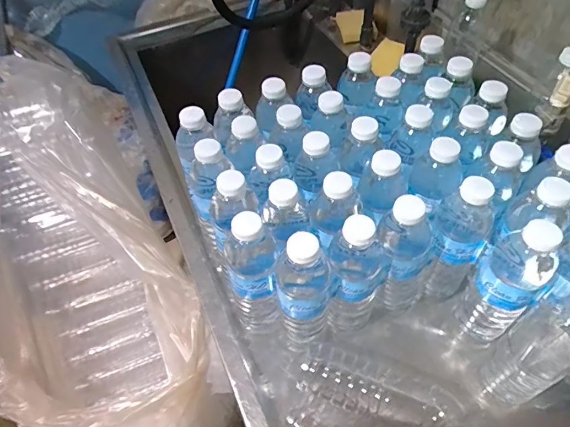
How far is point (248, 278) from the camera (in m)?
0.467
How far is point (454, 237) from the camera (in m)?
0.469
